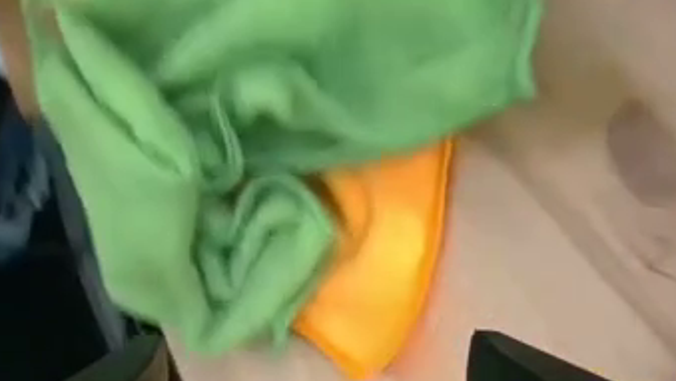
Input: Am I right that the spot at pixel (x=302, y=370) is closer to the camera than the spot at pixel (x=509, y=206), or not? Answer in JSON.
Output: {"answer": false}
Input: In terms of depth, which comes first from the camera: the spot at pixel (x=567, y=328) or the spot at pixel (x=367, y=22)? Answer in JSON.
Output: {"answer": "spot at pixel (x=567, y=328)"}
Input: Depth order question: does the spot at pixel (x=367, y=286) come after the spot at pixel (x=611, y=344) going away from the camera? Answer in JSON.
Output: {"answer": true}
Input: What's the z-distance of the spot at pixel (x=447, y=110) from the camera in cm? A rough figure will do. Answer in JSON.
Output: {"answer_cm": 20}
